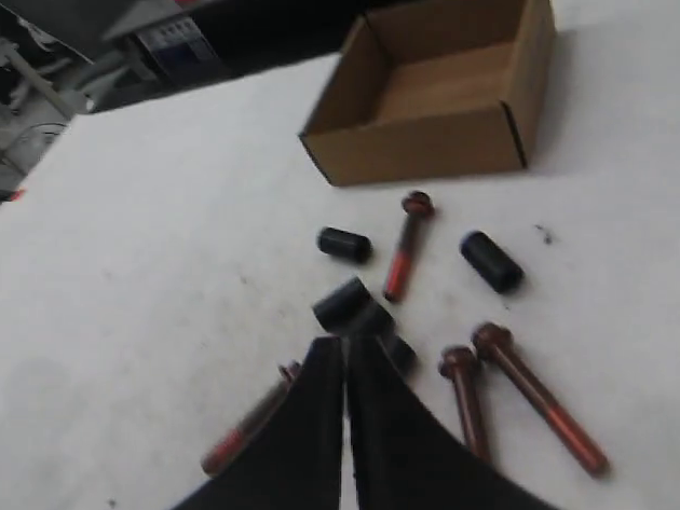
range to pixel (610, 441) ... 18.9 cm
camera depth of pixel (643, 357) ... 19.9 cm
depth to pixel (565, 470) ... 18.9 cm
est. distance pixel (650, 211) to pixel (643, 357) ... 6.7 cm
pixel (650, 211) distance from lens ... 22.9 cm
